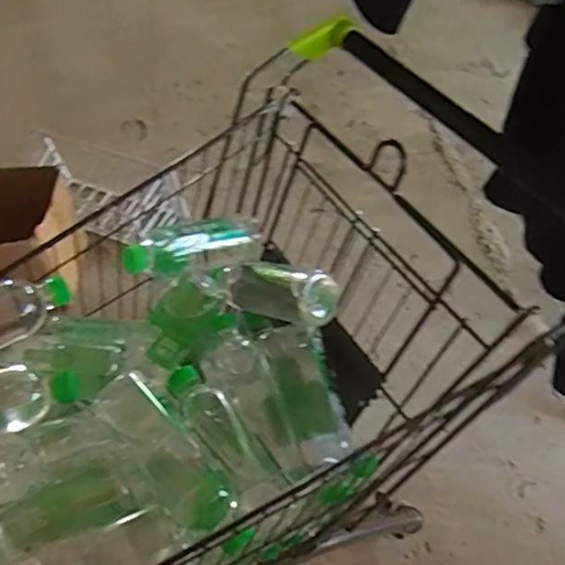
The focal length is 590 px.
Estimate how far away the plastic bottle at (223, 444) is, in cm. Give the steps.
Edges: (182, 366), (268, 500)
True size: about 17.7 cm
Apparent size = sqrt((268 - 182)^2 + (500 - 366)^2) = 159 px
Depth = focal length * true size / apparent size = 590 * 17.7 / 159 = 65.7 cm
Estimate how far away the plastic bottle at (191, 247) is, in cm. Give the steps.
Edges: (122, 261), (260, 233)
True size: about 17.6 cm
Apparent size = sqrt((260 - 122)^2 + (261 - 233)^2) = 141 px
Depth = focal length * true size / apparent size = 590 * 17.6 / 141 = 73.6 cm
